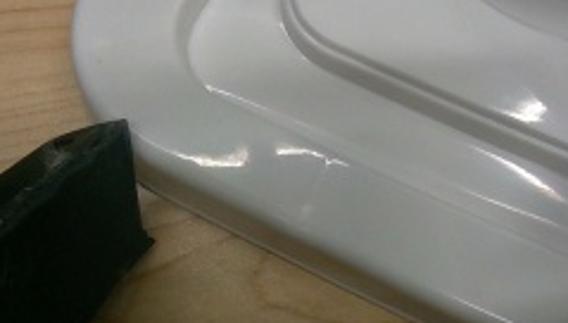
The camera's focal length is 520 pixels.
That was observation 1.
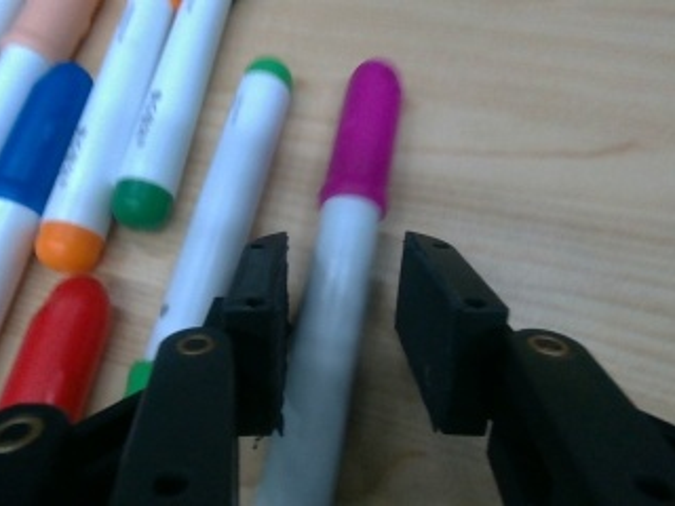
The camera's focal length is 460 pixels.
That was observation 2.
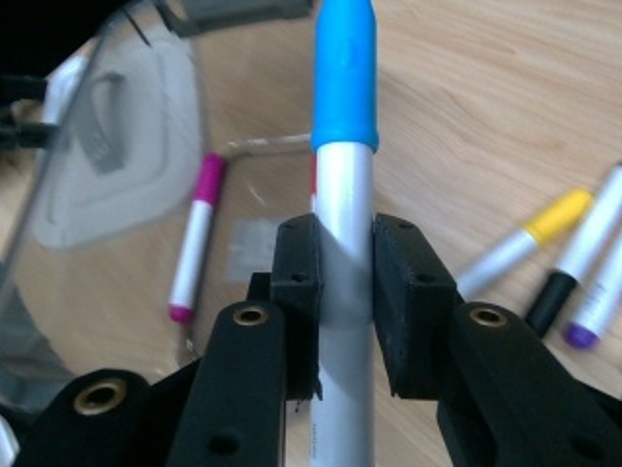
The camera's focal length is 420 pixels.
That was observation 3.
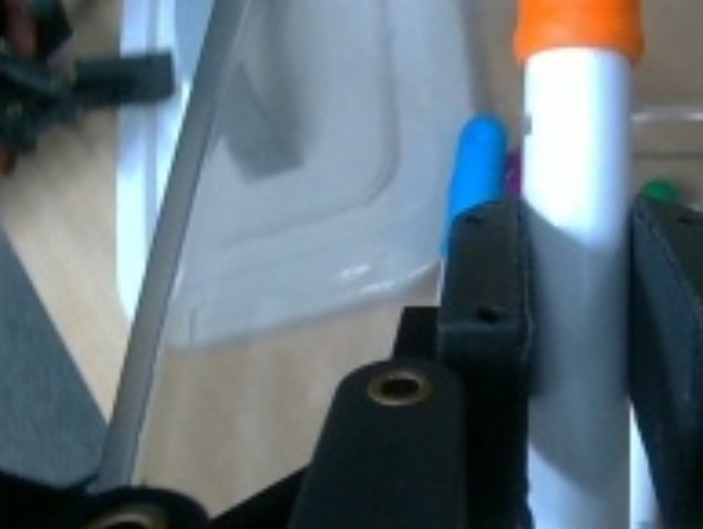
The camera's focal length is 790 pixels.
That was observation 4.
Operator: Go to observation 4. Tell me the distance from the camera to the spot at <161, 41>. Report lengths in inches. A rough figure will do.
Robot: 15in
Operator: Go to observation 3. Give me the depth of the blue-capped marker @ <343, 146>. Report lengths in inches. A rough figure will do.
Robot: 4in
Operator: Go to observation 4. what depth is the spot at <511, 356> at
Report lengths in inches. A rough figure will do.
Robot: 3in
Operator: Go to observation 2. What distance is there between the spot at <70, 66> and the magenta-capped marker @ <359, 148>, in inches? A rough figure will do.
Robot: 3in
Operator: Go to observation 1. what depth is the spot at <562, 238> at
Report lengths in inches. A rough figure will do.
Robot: 4in
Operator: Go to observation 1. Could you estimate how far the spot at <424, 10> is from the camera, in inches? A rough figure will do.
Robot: 4in
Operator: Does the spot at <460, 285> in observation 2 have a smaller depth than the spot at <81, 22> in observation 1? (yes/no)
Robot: yes
